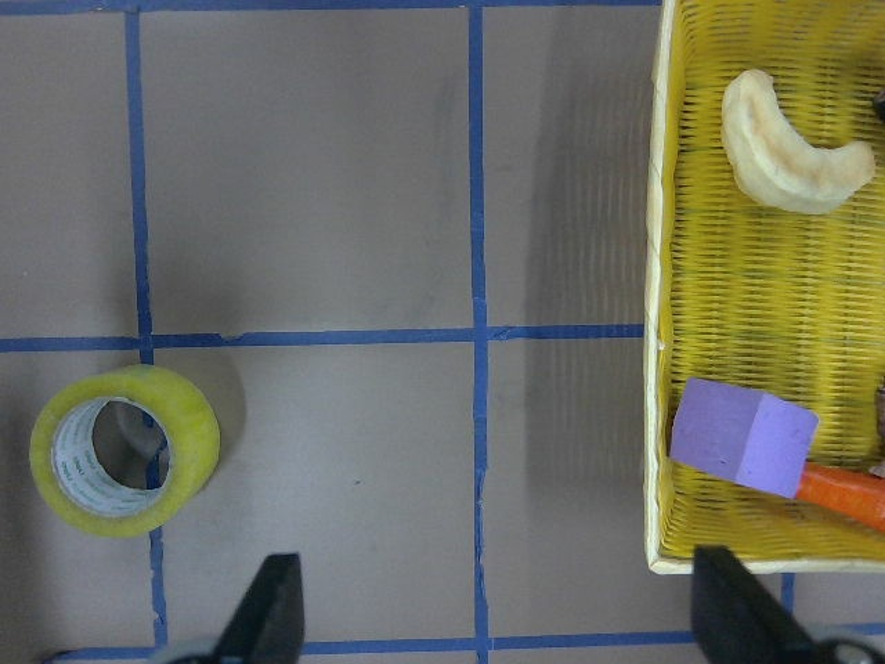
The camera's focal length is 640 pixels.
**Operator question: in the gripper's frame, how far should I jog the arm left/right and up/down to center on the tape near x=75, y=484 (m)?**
left 0.270 m and down 0.075 m

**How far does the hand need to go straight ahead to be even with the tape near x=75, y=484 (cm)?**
27.2 cm

